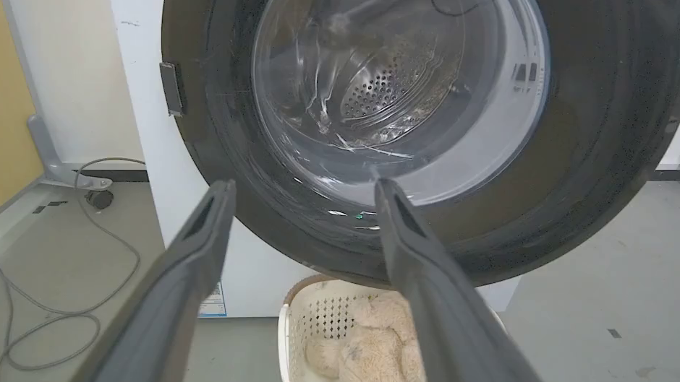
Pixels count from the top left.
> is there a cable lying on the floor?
yes, on the left
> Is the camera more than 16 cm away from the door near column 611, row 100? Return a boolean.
true
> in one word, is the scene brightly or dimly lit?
brightly
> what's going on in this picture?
a gripper is in front of a front-loading washing machine with its round door in view, and a light-coloured basket holding fluffy, pale pinkish fabric sits below.
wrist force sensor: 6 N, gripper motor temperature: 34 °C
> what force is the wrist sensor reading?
the wrist force sensor reads 6 N.
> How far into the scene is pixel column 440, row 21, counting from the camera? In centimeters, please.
43
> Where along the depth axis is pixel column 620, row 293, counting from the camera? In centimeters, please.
80
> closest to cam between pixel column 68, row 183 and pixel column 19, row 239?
pixel column 19, row 239
